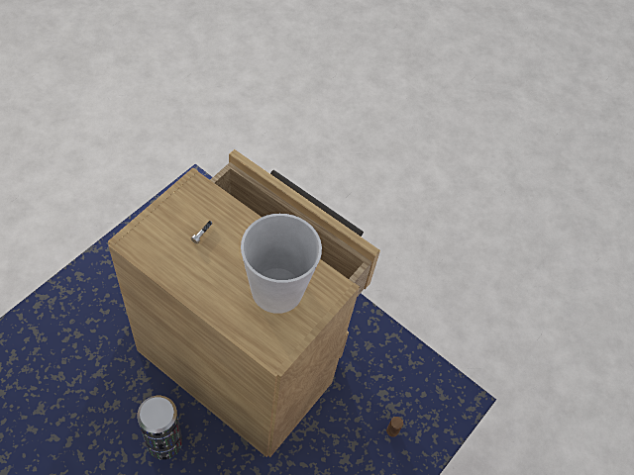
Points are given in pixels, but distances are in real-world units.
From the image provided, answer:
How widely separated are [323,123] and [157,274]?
1.663m

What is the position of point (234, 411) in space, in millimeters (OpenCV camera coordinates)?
(-118, 248, 1077)

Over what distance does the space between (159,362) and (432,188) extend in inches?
56.26

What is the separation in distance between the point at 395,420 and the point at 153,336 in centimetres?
38.4

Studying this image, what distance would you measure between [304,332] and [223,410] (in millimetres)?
286

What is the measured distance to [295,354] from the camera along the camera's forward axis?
0.880m

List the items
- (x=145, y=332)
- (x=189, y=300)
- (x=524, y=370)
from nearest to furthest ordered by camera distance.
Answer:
1. (x=189, y=300)
2. (x=145, y=332)
3. (x=524, y=370)

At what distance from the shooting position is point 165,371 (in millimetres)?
1179

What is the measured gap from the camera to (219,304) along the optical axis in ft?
2.973

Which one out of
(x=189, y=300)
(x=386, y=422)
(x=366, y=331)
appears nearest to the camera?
(x=189, y=300)

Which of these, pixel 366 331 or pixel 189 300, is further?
pixel 366 331

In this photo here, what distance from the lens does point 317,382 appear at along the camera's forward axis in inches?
43.01

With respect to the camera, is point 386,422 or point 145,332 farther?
point 386,422

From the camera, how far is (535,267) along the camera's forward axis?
2.284m

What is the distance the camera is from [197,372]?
3.493ft

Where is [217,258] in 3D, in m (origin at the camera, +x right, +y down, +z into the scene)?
(-0.124, 0.026, 0.939)

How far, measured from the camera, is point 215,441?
1.142 m

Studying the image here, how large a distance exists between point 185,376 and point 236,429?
114 millimetres

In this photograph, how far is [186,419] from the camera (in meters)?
1.156

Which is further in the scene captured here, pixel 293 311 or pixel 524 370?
pixel 524 370

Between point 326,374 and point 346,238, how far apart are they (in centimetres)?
23.7

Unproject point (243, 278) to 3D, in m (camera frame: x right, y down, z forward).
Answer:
(-0.091, 0.050, 0.928)

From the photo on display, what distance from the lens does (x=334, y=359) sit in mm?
1097
